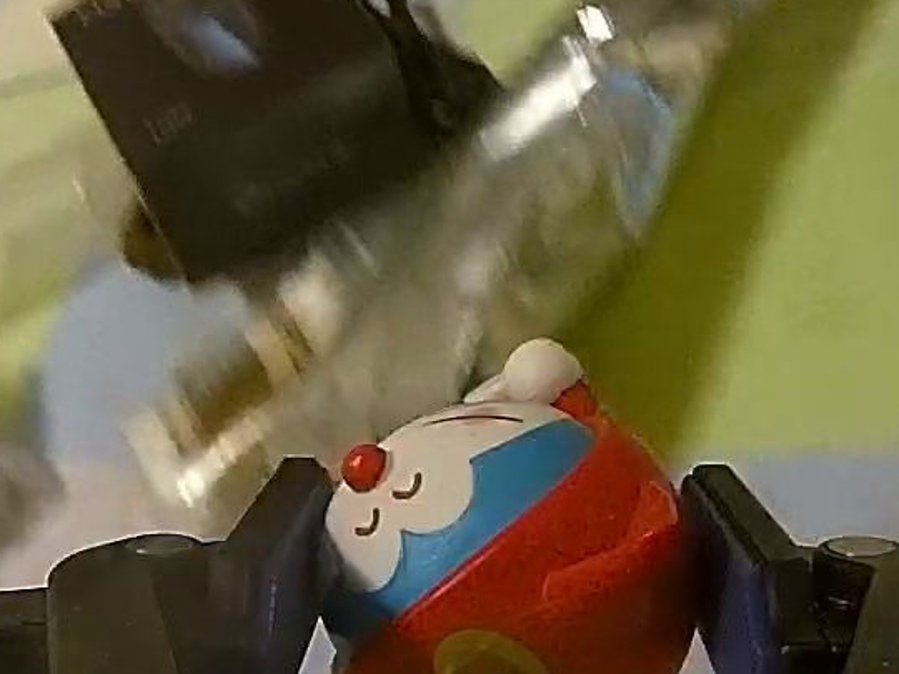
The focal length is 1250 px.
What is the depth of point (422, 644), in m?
0.111
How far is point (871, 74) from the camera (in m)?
0.303
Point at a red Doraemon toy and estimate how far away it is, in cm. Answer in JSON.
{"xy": [513, 564], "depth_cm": 11.1}
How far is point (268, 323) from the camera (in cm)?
32.5
